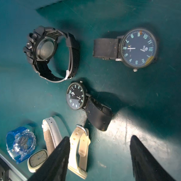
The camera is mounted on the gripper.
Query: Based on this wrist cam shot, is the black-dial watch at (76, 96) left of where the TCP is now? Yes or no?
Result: Yes.
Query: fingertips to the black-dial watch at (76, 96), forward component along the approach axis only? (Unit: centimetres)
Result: 6.7
